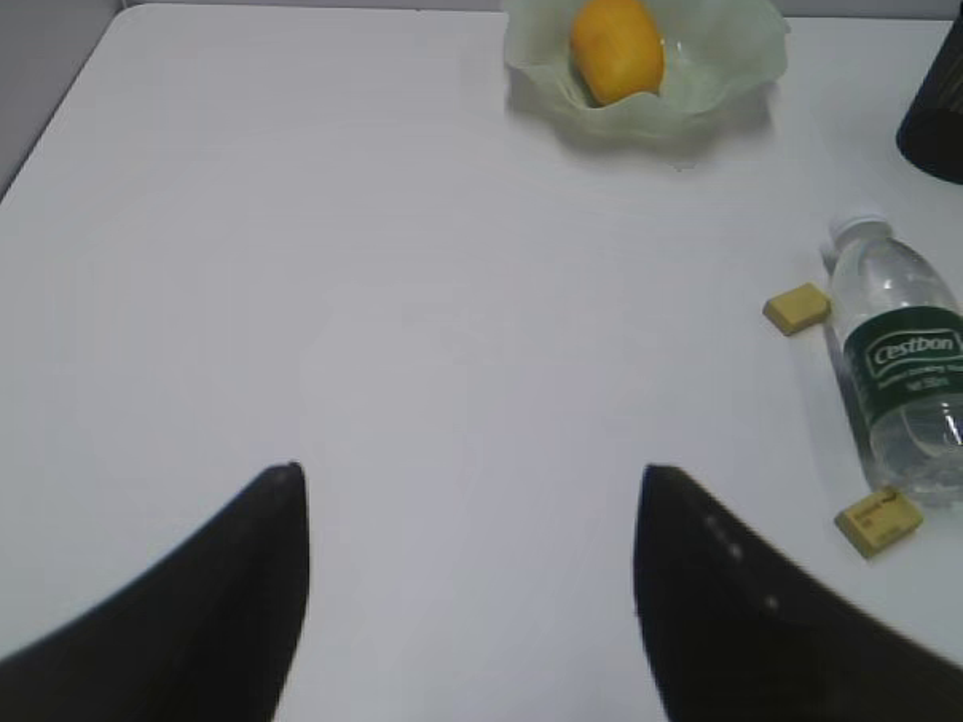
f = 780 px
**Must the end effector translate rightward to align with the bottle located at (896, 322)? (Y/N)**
Y.

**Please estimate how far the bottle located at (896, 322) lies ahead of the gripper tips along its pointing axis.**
10.2 inches.

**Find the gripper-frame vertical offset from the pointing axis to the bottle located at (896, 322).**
2.8 inches down.

